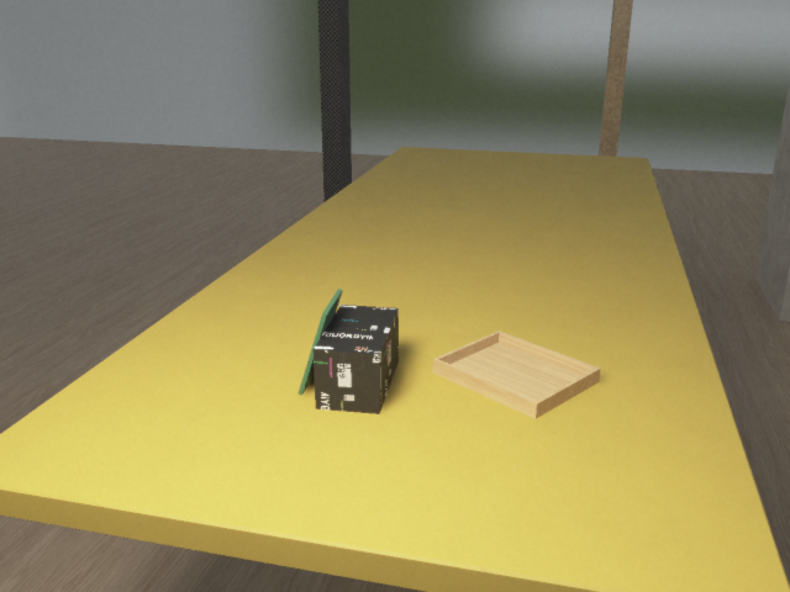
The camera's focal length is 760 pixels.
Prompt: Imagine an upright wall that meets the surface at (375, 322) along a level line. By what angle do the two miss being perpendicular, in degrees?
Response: 0°

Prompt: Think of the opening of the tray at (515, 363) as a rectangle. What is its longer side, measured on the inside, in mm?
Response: 126 mm

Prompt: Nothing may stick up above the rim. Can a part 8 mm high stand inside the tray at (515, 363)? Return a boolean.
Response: True

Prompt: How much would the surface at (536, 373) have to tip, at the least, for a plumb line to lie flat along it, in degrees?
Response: 90°

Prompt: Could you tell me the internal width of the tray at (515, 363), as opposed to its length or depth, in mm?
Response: 102 mm

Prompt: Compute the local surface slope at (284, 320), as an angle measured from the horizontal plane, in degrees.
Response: 0°

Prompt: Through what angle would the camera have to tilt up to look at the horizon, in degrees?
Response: 21°

